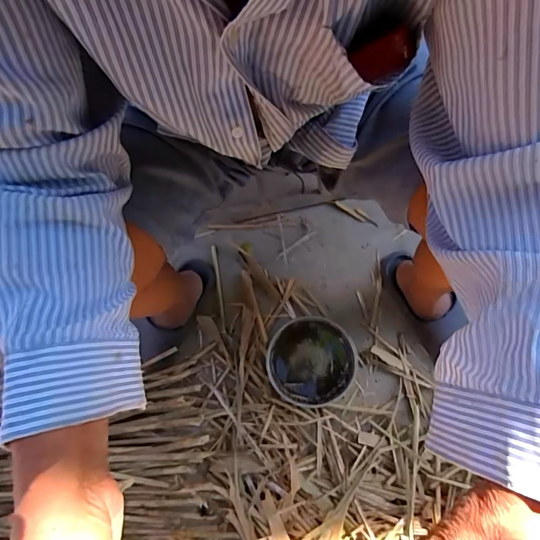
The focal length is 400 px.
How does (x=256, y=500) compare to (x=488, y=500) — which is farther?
(x=256, y=500)

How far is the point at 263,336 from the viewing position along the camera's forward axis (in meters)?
0.807

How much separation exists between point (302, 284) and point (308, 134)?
1.371ft

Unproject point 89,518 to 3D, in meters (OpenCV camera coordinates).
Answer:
(-0.107, 0.148, 0.241)

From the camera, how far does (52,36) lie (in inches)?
10.24

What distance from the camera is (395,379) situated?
76.9cm

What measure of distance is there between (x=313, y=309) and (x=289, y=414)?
211 millimetres

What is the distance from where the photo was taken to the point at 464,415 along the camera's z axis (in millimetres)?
296

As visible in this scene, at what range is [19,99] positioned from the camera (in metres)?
0.257

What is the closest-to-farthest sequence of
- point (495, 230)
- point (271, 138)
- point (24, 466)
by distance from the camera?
point (24, 466) → point (495, 230) → point (271, 138)

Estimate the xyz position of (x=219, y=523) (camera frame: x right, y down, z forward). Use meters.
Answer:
(-0.090, 0.462, 0.727)

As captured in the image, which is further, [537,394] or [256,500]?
[256,500]

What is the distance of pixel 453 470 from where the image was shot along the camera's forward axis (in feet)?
2.252

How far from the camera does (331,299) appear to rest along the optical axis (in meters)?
0.834

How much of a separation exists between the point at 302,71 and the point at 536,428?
1.001 ft

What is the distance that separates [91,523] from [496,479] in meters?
0.257

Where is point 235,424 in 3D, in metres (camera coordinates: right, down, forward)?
(-0.064, 0.292, 0.753)

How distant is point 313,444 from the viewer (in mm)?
745

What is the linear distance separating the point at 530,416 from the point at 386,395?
539mm

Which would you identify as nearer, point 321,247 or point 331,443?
point 331,443

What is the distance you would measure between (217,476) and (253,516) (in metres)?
0.093

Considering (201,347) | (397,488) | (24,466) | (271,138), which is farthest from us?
(201,347)

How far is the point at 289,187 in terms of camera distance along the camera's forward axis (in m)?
0.895
